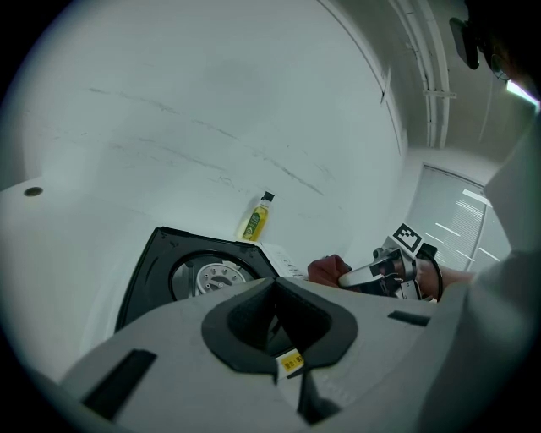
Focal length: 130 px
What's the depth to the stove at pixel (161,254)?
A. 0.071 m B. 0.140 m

B.

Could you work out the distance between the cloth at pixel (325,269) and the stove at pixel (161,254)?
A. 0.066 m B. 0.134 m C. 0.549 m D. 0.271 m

D.

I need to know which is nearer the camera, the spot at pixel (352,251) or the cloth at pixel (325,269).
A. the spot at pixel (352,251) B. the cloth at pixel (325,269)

B.

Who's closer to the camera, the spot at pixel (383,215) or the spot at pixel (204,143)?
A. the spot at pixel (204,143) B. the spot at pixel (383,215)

A.

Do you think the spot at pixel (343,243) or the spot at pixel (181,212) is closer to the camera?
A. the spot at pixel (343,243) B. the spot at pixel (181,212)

B.

